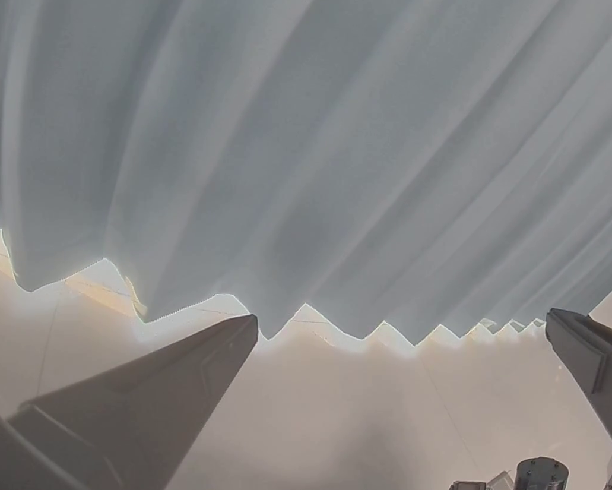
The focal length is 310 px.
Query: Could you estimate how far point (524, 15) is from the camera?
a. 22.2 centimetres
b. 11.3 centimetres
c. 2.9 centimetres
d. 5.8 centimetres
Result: a. 22.2 centimetres
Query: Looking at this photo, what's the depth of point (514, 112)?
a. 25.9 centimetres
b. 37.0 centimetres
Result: b. 37.0 centimetres
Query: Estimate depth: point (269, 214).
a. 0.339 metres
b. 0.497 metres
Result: b. 0.497 metres
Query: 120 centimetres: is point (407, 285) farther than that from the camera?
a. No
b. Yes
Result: a. No
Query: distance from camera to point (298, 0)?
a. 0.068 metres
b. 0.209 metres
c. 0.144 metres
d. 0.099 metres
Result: b. 0.209 metres
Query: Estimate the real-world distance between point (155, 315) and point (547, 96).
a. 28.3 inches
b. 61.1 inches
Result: a. 28.3 inches
